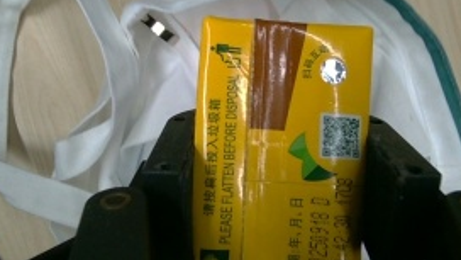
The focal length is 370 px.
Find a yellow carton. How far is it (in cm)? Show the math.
Location: (285, 72)
Edges: (196, 161), (363, 167)
Size in pixels = √((363 − 196)² + (167 − 161)²) = 167 px
Physical size ≈ 3.3 cm
Distance = focal length × physical size / size in pixels = 370 × 3.3 / 167 = 7.3 cm
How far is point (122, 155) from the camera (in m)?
0.25
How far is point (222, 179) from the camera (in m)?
0.07
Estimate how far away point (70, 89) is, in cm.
27.3
